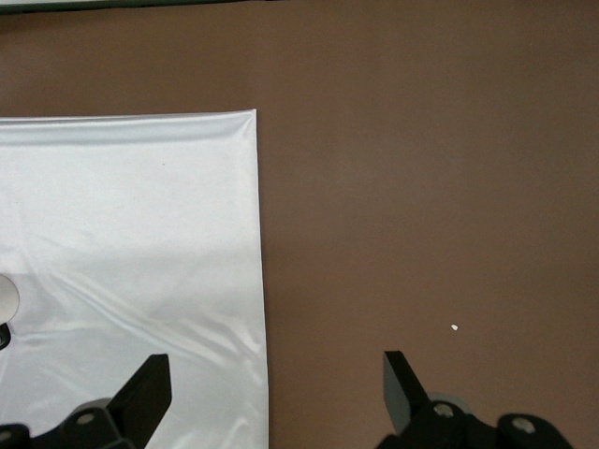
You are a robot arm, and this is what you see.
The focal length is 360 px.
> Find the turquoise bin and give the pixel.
not visible
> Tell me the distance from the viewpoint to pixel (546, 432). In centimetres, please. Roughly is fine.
9
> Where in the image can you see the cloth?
(130, 216)
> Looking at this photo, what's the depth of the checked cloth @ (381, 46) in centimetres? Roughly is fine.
can't see any checked cloth
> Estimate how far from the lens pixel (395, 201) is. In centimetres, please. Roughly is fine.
56
